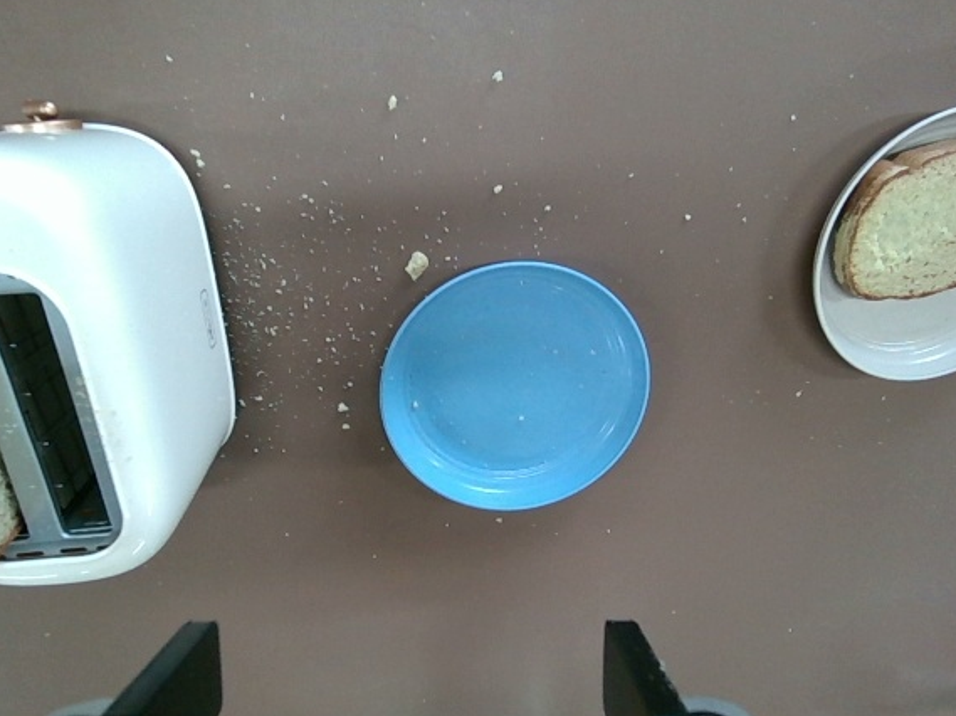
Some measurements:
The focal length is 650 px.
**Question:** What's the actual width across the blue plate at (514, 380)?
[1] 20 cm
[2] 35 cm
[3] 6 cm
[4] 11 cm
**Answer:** [1]

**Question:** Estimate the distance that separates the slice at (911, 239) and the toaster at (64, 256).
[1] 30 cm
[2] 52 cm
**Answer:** [2]

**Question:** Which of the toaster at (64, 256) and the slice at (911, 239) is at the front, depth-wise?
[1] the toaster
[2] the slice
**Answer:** [1]

